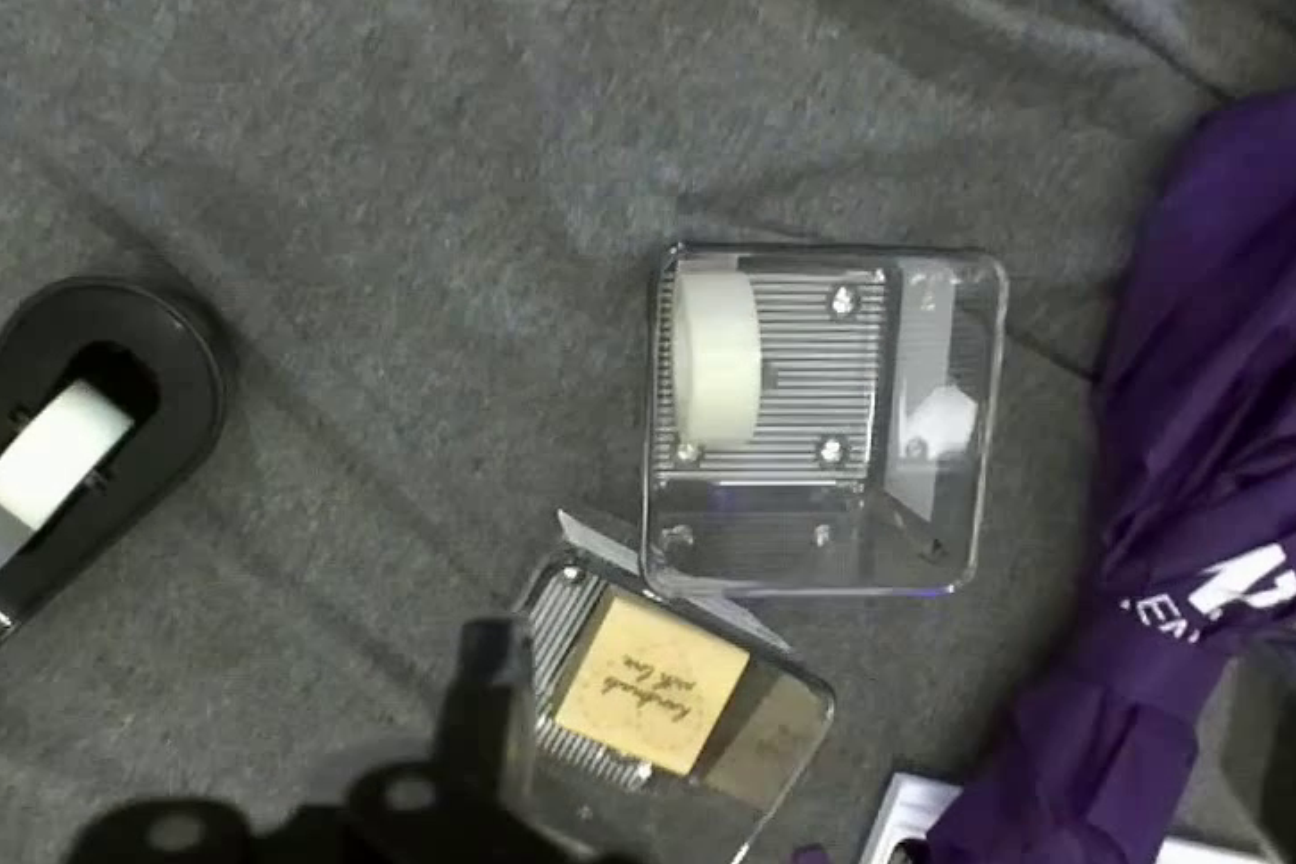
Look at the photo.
Prompt: Ignore everything else; how wide is the whitish tape roll @ (x=716, y=322), in metres?
Response: about 0.028 metres

Prompt: How far is the whitish tape roll @ (x=716, y=322) from where the picture was taken, in metres?
Response: about 0.386 metres

Prompt: Let me know the length of the whitish tape roll @ (x=716, y=322). [metres]
Response: about 0.052 metres

